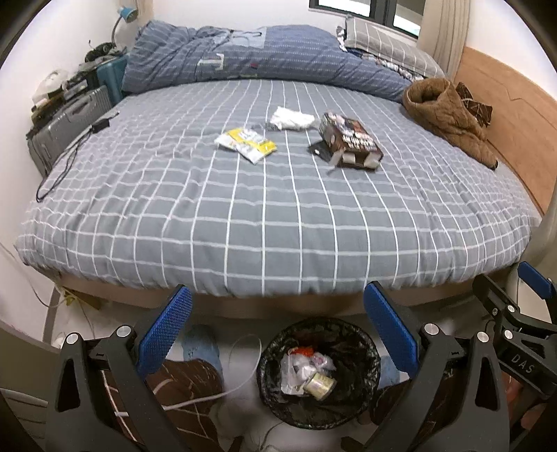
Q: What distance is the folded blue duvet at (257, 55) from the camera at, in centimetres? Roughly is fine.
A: About 72 cm.
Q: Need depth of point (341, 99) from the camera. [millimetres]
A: I'd estimate 727 mm.
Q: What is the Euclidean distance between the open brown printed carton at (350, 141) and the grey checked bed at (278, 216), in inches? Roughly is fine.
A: That's roughly 8 in.
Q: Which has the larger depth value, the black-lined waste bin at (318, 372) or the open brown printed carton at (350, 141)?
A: The black-lined waste bin is more distant.
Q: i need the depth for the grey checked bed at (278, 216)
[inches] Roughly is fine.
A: About 12 in.
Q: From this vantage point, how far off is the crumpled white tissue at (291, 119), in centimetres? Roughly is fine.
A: Around 46 cm.
